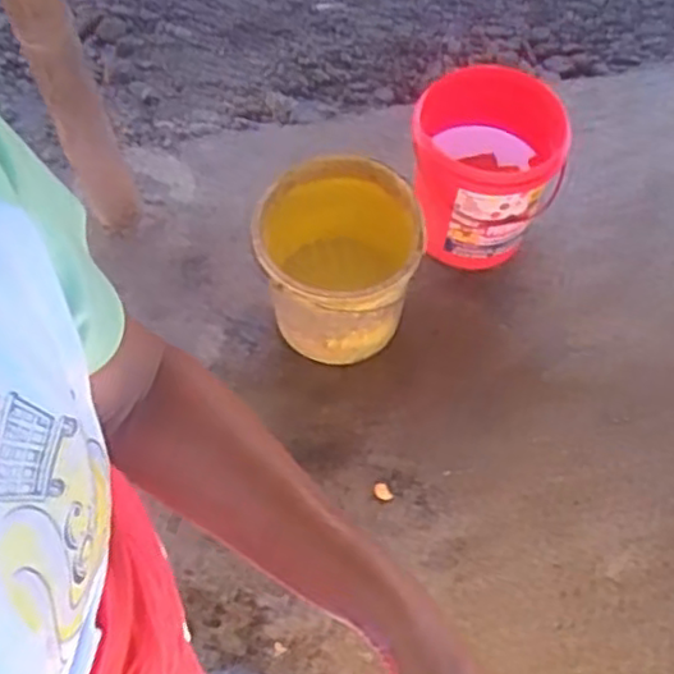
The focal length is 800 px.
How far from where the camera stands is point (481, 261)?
164.2 centimetres

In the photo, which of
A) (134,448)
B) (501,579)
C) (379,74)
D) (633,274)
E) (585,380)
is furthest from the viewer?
(379,74)

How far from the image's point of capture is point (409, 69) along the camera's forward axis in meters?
2.101

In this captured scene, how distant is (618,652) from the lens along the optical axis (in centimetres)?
130.9

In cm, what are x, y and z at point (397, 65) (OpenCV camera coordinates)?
(15.9, -71.3, 209.9)

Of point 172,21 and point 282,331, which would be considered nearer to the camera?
point 282,331

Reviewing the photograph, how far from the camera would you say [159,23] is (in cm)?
219.6

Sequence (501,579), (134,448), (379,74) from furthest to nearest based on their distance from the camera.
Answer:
(379,74)
(501,579)
(134,448)

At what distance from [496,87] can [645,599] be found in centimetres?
97.2

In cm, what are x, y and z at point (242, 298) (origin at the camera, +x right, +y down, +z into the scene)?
(-19.0, -7.7, 162.5)

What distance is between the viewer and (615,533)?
1417mm

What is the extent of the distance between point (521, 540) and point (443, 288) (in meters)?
0.516

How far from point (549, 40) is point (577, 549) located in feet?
4.644

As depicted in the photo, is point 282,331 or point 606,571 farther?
point 282,331

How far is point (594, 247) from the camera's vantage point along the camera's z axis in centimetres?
171.3

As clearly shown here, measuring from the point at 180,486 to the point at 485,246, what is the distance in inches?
49.69

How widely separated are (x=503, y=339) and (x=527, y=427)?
18.5cm

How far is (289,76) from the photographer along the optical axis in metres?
2.109

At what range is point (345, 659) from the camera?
130.7cm

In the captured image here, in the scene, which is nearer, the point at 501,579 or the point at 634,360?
the point at 501,579

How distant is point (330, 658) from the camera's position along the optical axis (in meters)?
1.305

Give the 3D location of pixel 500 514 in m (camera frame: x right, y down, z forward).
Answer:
(0.293, 0.318, 1.425)

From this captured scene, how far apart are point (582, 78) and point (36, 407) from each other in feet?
6.664
